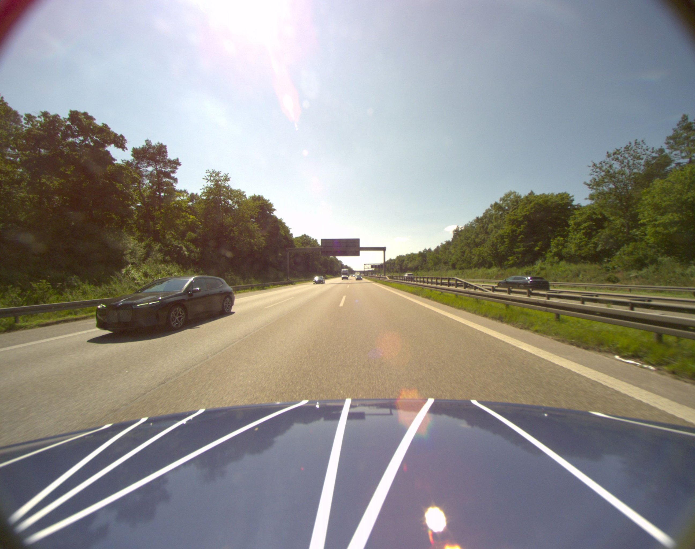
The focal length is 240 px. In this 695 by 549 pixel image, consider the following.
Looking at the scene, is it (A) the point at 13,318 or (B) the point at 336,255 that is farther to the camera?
(B) the point at 336,255

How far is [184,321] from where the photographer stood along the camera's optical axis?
7767mm

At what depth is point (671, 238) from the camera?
2379 cm

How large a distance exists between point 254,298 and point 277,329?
12481 millimetres

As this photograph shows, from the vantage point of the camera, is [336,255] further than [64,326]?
Yes

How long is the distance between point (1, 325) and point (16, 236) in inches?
275

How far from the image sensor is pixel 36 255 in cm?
1368

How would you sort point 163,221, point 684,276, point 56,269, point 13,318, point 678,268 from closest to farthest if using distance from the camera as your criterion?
point 13,318
point 56,269
point 684,276
point 678,268
point 163,221

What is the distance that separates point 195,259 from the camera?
28.8 m

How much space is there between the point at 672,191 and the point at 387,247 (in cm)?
3414

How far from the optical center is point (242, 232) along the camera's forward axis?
36550mm

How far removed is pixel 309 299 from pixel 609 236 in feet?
123

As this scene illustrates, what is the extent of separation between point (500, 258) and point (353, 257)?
101 feet

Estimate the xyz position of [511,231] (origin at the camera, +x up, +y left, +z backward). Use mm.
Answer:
(8386, -29678, -44541)

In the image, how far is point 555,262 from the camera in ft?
124

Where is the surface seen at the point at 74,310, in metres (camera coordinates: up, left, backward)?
(-1.38, 11.47, -10.19)

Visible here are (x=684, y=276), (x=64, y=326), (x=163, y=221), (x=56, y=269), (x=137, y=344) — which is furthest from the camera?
(x=163, y=221)

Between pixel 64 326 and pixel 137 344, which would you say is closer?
pixel 137 344

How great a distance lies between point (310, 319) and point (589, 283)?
34981 mm

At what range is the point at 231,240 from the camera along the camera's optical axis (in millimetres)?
40128

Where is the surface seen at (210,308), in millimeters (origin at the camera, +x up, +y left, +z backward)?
(-1159, 5187, -9124)

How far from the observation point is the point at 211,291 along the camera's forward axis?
950 centimetres

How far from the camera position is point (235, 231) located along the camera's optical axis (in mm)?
41342
